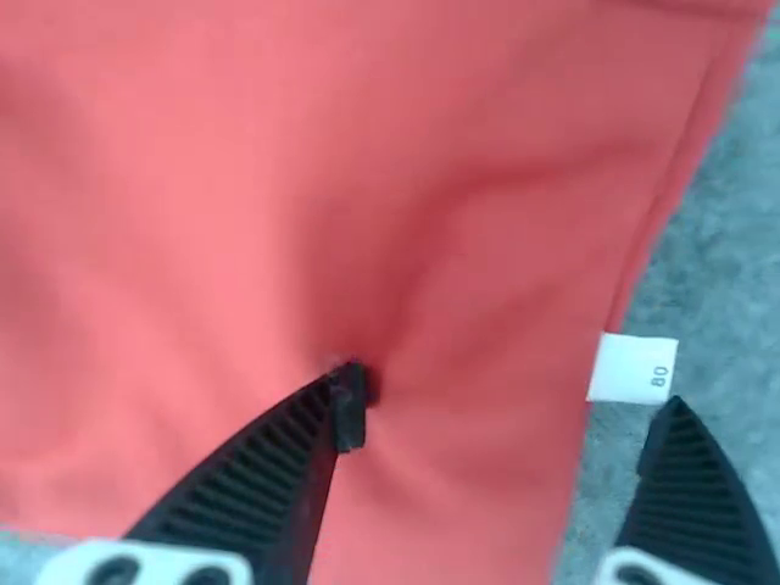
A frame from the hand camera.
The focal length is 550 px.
Planning a pinch grasp on the small white tag: how wide is it? Roughly is fine.
=> 0.02 m
How much distance separates the camera from the small white tag? Roughly is fine.
=> 0.13 m
